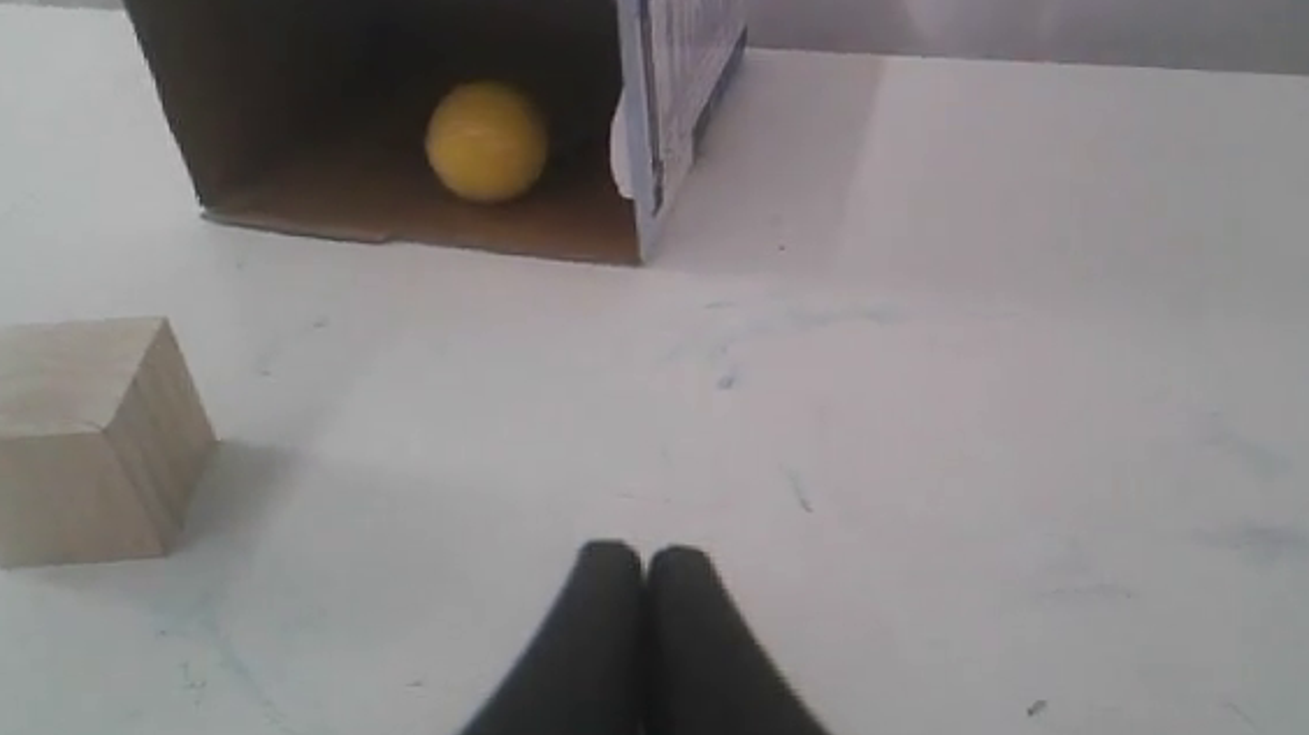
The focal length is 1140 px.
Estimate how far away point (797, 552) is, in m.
0.391
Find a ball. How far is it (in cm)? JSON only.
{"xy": [486, 135], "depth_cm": 56.1}
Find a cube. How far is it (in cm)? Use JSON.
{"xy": [73, 441], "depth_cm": 37.2}
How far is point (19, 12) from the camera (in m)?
0.860
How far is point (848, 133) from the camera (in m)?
0.621
